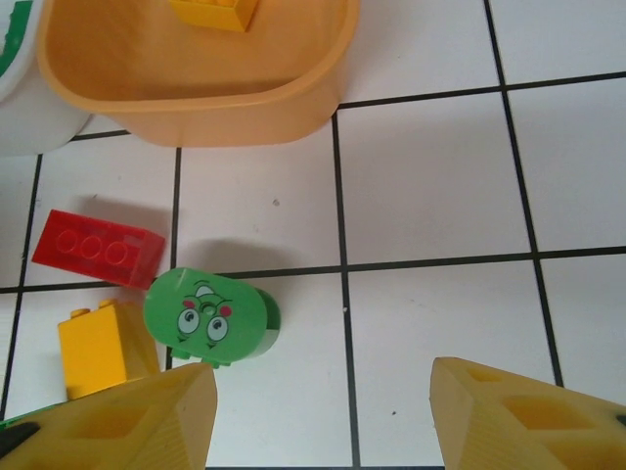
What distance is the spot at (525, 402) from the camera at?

Approx. 2.7 in

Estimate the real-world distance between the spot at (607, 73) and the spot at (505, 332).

Approx. 6.3 in

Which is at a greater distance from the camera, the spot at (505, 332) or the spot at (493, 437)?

The spot at (505, 332)

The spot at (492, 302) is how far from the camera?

Approx. 7.8 in

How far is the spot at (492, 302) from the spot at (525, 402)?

Approx. 5.5 in

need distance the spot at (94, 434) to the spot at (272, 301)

Approx. 5.5 in

